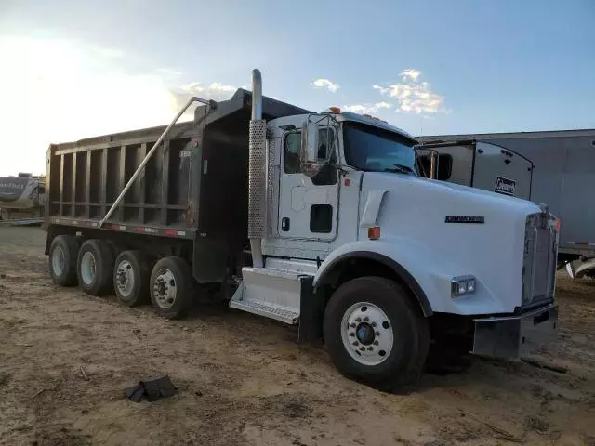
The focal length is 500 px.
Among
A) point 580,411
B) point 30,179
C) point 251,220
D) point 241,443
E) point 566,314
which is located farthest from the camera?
point 30,179

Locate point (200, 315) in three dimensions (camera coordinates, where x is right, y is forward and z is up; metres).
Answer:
(-1.51, 7.74, -1.44)

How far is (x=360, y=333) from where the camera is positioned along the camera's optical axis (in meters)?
4.84

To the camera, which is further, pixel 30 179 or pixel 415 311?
pixel 30 179

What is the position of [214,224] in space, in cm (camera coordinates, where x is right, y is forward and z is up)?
(-119, 713, -2)

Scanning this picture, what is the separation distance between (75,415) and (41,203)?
2949 centimetres

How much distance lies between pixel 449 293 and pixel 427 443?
1263 millimetres

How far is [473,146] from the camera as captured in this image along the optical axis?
32.6 feet

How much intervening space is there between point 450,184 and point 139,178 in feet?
16.4

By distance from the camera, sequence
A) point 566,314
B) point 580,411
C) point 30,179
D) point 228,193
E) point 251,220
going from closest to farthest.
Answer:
1. point 580,411
2. point 251,220
3. point 228,193
4. point 566,314
5. point 30,179

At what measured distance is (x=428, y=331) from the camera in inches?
181

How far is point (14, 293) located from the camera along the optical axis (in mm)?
8836

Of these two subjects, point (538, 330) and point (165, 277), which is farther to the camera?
point (165, 277)

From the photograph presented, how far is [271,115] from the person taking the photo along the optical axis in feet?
20.9

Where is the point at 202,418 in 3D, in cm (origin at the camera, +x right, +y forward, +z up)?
(-75, 393, -154)

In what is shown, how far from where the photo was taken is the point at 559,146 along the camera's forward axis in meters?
12.0

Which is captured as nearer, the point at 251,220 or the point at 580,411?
the point at 580,411

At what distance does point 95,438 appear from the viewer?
3531 mm

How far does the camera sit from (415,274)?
4.50 m

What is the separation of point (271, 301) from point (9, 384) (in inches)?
111

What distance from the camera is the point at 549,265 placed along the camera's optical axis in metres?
5.16

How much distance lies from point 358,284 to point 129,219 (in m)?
4.83

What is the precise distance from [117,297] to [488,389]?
20.2 ft
